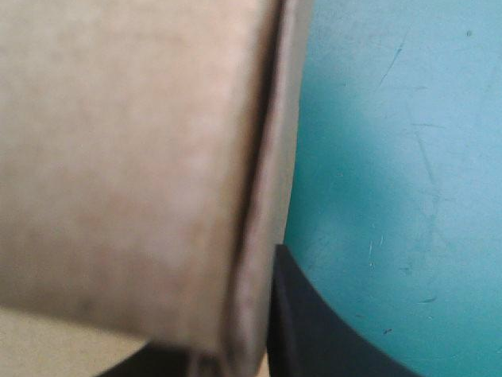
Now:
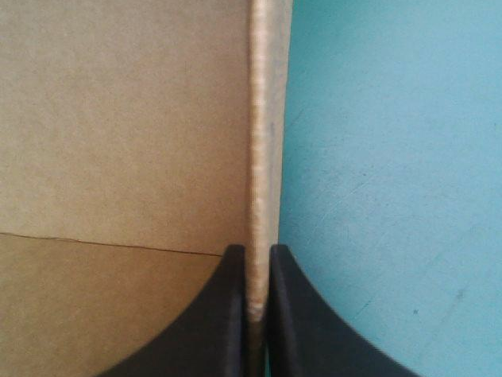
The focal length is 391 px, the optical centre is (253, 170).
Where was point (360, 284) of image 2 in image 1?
[382, 27]
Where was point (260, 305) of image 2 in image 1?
moved
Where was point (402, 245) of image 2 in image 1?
out of view
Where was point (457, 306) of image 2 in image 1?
out of view
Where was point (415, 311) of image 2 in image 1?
[468, 32]
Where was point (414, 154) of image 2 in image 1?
out of view
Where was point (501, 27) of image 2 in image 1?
out of view
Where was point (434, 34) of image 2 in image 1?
out of view
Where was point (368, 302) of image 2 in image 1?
[399, 46]
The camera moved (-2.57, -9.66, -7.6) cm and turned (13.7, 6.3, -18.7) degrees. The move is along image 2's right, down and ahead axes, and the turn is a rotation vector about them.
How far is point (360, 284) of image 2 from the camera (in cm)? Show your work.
In image 1: (382, 27)
Lens distortion: small
Corrected for the turn = (382, 27) rotated by (-13.7, -6.3, 18.7) degrees = (353, 165)
Disparity in y = 165 - 284 = -119 px
Pixels from centre = 165 - 170 = -5 px
Depth = (focal length * move down - pixels from centre * move ahead) / disparity = (391 * (-9.66) - (-5) * (-7.6)) / (-119) = (-3777.06 - 38) / (-119) = -3815.06 / (-119) = 32.1 cm
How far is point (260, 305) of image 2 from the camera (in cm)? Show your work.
In image 1: it moved, so can't triangulate
Depth by eye ~ 9.8 cm
